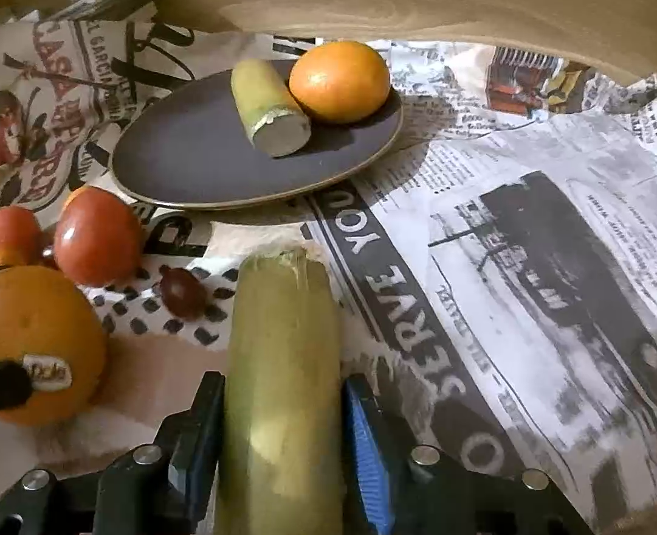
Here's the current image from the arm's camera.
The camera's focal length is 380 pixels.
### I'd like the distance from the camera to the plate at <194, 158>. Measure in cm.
22.4 cm

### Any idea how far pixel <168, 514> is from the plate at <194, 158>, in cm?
21.3 cm

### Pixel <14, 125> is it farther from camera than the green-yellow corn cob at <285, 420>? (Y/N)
Y

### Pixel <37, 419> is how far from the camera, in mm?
102 mm

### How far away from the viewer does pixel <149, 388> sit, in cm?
13.3 cm

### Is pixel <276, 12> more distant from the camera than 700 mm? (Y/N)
N

